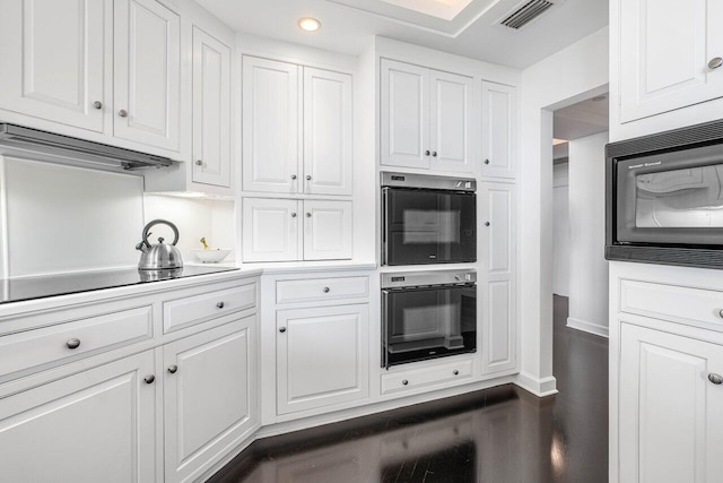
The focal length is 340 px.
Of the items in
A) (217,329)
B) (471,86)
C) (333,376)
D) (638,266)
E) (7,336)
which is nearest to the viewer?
(7,336)

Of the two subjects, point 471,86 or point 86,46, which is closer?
point 86,46

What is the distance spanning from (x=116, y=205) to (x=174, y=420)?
1211mm

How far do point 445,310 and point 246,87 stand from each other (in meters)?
2.06

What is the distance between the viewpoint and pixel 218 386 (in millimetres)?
1708

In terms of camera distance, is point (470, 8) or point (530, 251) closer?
point (470, 8)

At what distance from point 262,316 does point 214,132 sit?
114 centimetres

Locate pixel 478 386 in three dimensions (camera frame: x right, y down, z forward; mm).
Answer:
(919, 1136, 2637)

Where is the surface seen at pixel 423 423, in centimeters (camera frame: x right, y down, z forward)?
(40, 118, 219)

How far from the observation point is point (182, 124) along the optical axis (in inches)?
72.2

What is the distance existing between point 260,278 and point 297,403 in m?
0.80

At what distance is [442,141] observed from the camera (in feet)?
8.07

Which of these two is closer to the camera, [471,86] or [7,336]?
[7,336]

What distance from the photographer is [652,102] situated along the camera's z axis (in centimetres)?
127

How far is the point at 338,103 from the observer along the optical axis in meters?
2.44

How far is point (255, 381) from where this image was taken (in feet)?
6.48

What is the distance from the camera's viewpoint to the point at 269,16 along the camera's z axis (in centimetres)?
202

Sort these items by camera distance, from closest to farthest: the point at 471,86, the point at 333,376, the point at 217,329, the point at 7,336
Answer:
the point at 7,336 → the point at 217,329 → the point at 333,376 → the point at 471,86

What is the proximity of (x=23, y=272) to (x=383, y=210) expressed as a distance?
1.87 metres

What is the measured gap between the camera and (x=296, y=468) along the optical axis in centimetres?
178

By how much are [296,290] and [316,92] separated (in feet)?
4.57

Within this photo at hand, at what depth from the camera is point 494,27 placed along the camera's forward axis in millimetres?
2154

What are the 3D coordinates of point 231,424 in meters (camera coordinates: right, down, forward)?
(-0.70, 0.98, 1.79)
